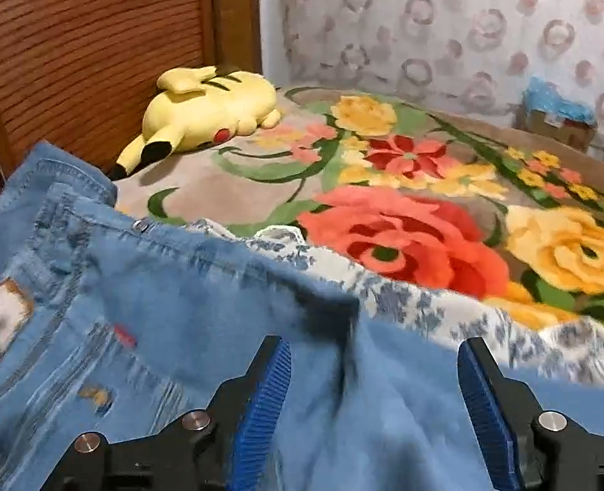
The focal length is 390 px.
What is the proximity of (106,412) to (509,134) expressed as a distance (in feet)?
3.729

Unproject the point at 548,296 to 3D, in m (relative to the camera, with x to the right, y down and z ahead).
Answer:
(0.387, 0.083, 0.534)

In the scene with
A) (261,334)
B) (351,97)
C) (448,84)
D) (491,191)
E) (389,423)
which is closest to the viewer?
(389,423)

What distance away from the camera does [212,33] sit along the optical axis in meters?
0.997

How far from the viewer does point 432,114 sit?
107.8 centimetres

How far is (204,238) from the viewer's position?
19.4cm

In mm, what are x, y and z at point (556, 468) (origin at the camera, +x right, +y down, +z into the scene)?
(45, 42, 53)

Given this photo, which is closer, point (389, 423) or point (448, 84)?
point (389, 423)

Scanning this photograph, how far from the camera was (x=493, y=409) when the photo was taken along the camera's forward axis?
0.252 ft

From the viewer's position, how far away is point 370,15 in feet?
5.141

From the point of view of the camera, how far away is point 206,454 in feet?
0.239

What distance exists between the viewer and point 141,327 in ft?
0.623

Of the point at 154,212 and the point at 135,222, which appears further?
the point at 154,212

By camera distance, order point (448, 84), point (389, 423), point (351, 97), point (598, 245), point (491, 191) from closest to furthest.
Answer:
point (389, 423), point (598, 245), point (491, 191), point (351, 97), point (448, 84)

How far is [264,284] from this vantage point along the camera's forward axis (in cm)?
17.8

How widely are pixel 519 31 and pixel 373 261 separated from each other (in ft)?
4.462

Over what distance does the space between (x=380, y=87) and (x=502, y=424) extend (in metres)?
1.890

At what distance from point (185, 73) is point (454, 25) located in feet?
3.911

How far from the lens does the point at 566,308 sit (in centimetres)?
51.0

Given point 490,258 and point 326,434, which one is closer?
point 326,434

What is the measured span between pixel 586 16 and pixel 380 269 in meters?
1.461

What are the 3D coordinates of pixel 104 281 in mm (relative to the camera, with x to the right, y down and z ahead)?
(-114, 19, 205)

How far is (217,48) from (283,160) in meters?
0.467
